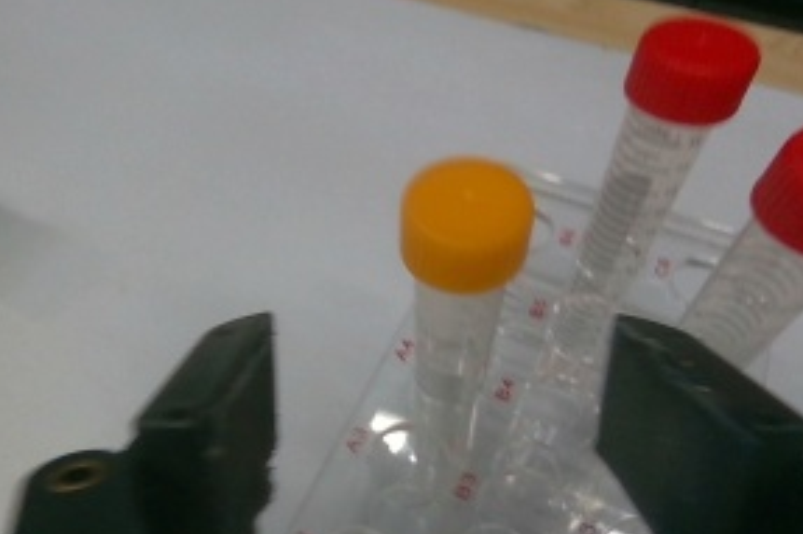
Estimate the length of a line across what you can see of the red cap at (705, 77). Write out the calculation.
True size ≈ 2.1 cm
Edge pixels: (638, 44), (743, 96)
Size in pixels = √((743 − 638)² + (96 − 44)²) = 117 px
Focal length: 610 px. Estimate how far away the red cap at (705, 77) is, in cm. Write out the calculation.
Distance from the camera = focal length × true size ÷ size in pixels = 610 × 2.1 ÷ 117 = 10.9 cm
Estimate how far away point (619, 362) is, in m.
0.090
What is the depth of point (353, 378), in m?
0.214
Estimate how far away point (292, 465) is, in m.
0.196
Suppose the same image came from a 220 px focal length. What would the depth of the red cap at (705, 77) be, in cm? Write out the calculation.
Distance from the camera = focal length × true size ÷ size in pixels = 220 × 2.1 ÷ 117 = 3.9 cm
